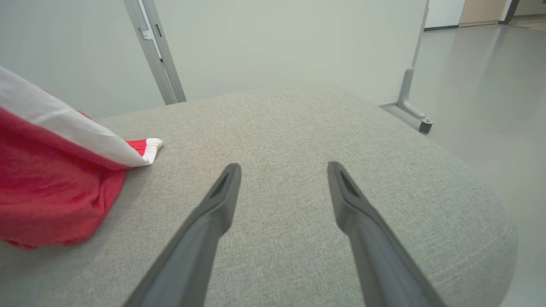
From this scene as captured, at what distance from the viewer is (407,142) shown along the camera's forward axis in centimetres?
30.6

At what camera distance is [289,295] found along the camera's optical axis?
174 mm

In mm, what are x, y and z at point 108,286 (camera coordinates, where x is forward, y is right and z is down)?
(180, -139, 112)

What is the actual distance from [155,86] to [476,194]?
85.5 cm

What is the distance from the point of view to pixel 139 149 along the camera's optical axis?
298 millimetres

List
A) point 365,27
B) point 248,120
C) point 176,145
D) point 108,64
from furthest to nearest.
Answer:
point 365,27, point 108,64, point 248,120, point 176,145

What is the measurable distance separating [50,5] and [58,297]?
774mm

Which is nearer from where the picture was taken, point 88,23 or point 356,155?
point 356,155

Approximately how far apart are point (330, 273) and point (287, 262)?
36mm

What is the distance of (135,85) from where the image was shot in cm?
72.3

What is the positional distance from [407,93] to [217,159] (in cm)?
105.9

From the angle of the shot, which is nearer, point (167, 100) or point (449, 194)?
point (449, 194)

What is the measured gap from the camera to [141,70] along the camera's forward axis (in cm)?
70.3

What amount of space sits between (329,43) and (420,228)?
2.598 ft

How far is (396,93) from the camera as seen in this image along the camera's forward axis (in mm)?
1035

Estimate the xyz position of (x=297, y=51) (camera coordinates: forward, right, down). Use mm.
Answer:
(809, 92, -380)

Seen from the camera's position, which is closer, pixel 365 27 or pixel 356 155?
pixel 356 155

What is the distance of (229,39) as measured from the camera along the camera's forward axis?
730mm

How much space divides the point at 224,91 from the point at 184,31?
22.7 centimetres

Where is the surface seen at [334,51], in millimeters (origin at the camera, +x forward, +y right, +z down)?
(842, 240, -401)

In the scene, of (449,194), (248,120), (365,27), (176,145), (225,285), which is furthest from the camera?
(365,27)

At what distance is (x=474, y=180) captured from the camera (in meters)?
0.249

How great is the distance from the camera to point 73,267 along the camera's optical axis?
0.190m
